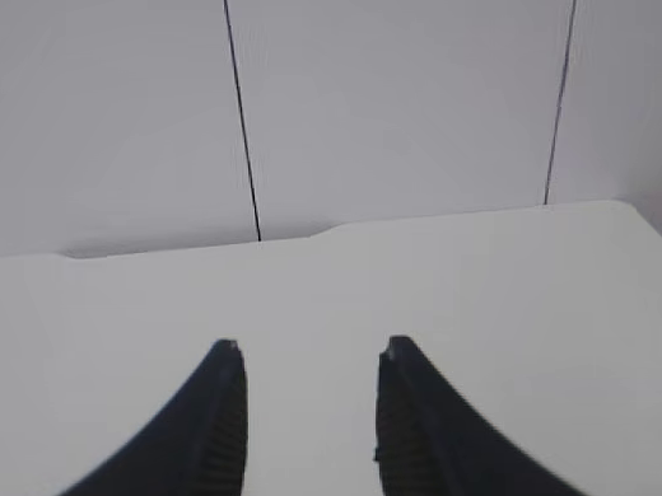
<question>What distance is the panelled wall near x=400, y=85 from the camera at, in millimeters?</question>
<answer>About 734 millimeters</answer>
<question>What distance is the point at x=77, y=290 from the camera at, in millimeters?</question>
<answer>About 787 millimeters</answer>
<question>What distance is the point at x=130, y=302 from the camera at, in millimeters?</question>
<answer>About 758 millimeters</answer>
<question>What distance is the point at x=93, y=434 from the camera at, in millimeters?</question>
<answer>About 592 millimeters</answer>
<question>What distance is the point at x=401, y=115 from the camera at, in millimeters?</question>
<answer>About 759 millimeters</answer>
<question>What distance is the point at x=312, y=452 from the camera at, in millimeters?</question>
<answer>About 556 millimeters</answer>
